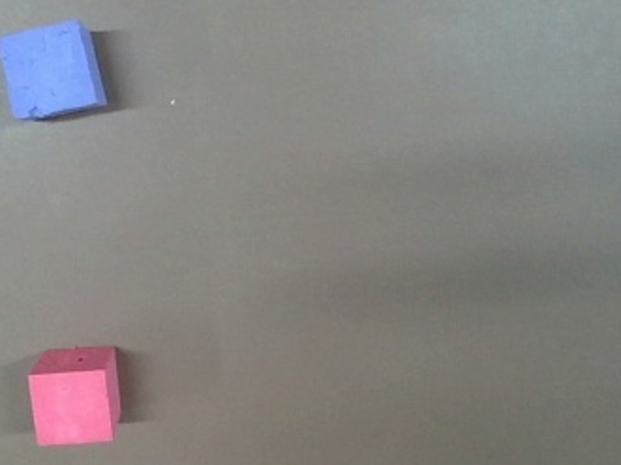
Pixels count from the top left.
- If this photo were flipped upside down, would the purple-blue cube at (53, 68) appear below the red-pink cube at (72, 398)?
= yes
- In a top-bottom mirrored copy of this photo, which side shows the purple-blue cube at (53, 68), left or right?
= left
